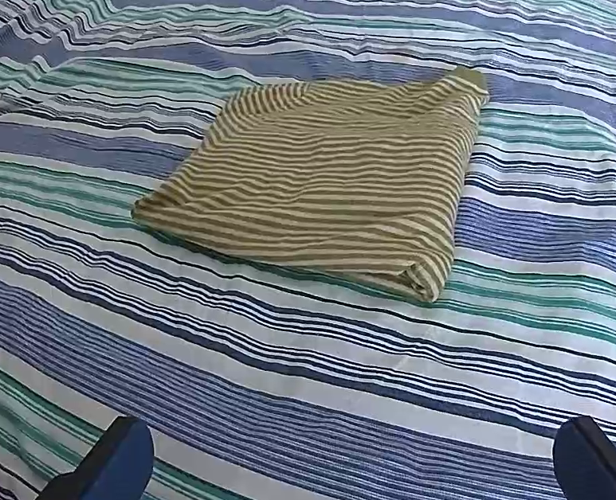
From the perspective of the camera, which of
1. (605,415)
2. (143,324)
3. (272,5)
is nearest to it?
(605,415)

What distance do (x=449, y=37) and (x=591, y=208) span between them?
0.321 meters

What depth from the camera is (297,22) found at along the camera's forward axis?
0.622 m

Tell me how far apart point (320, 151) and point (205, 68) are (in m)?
0.237

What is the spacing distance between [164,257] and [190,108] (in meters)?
0.218

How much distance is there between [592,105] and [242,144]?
0.358 metres

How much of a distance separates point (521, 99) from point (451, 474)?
38.5cm

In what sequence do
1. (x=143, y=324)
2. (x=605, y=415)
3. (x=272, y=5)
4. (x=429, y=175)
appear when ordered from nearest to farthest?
1. (x=605, y=415)
2. (x=143, y=324)
3. (x=429, y=175)
4. (x=272, y=5)

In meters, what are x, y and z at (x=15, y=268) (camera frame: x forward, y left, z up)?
(0.359, 0.245, -0.012)

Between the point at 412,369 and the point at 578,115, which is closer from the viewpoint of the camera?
the point at 412,369

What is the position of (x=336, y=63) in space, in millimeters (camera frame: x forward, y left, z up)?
(529, -30, 212)

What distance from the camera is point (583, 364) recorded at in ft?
0.840

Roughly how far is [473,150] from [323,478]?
303 mm

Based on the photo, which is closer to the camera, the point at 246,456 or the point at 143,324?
the point at 246,456

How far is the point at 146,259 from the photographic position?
34.9 cm

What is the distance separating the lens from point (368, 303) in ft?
0.993

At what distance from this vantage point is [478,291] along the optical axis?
303mm

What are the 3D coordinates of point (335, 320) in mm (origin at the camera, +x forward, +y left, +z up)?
(297, -17, -43)

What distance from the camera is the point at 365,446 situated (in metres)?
0.242

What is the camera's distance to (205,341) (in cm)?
29.6

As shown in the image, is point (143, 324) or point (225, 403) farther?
point (143, 324)

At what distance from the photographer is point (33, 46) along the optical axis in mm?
655

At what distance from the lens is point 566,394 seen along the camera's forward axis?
0.246 m
